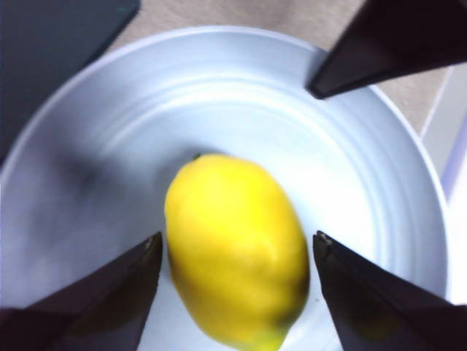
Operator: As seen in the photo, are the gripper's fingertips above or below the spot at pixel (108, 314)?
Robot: In the photo, the gripper's fingertips are above the spot at pixel (108, 314).
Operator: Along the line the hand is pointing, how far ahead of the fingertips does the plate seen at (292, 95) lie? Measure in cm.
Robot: About 9.5 cm, forward only.
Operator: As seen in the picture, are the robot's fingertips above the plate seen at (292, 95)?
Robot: No.
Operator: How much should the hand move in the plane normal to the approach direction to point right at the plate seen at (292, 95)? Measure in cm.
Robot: You'd move 3.1 cm to the right and 4.7 cm up.
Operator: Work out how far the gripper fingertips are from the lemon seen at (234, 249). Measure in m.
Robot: Close to 0.012 m.
